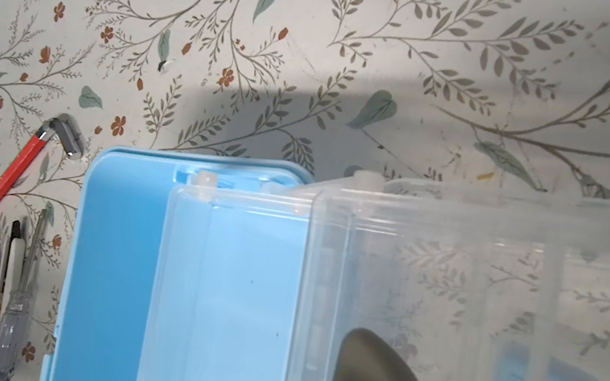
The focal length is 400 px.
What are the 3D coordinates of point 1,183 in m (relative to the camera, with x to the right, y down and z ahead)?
(-0.279, -0.004, 0.385)

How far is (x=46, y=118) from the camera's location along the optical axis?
1.275 feet

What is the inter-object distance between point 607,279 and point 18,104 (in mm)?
491

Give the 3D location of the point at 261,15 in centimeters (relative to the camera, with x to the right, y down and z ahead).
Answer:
(-3.0, -11.4, 30.2)

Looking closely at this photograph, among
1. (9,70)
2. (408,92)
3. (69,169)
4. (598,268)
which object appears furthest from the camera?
(9,70)

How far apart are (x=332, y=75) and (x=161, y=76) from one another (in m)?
0.15

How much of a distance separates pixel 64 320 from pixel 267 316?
117mm

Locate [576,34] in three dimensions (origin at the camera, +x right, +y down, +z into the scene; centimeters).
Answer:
(14.1, -7.5, 21.2)

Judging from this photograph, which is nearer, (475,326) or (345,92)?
(475,326)

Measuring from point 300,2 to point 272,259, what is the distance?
16.5 centimetres

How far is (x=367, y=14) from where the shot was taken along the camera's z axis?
0.873 feet

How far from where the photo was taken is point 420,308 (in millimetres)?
217

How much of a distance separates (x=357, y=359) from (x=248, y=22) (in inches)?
10.19

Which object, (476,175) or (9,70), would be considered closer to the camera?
(476,175)

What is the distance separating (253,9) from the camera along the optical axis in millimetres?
306

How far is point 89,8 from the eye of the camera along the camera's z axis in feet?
1.27

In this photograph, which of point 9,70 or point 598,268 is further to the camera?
point 9,70

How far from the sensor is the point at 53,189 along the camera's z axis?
36.8 centimetres

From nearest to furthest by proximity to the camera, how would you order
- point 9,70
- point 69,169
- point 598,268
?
1. point 598,268
2. point 69,169
3. point 9,70

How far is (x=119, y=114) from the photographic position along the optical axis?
34.8 centimetres

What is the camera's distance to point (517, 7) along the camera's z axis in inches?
8.93

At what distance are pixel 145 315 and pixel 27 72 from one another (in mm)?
273

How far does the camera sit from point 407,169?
0.772 ft
